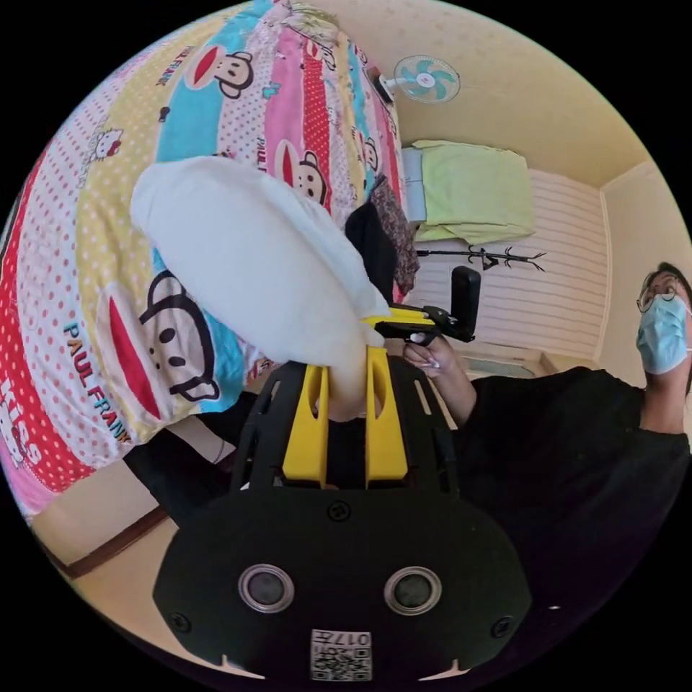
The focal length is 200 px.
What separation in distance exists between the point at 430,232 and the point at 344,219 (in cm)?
191.0

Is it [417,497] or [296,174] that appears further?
[296,174]

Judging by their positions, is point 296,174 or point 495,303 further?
point 495,303

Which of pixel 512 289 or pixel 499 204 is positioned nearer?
pixel 499 204

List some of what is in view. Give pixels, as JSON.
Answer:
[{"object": "white long sleeve", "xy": [252, 259]}]

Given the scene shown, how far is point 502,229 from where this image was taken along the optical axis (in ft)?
5.067

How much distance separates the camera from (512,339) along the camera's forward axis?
2.160 m

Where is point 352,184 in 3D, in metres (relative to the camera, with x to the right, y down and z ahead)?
(0.009, -0.553, 0.539)

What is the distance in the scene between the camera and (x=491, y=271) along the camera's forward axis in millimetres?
1959

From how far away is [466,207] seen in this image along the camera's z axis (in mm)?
1531

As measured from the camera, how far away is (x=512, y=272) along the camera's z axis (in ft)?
6.044

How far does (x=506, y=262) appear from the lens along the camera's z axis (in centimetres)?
183.4

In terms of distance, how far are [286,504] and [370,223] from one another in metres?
0.688

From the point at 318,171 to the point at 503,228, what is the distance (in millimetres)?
2195

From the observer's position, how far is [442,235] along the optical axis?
1.898 meters

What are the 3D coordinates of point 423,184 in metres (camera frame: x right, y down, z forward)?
(0.754, -1.706, 1.575)

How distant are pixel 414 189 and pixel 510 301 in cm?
172.4

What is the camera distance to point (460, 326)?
29.8cm
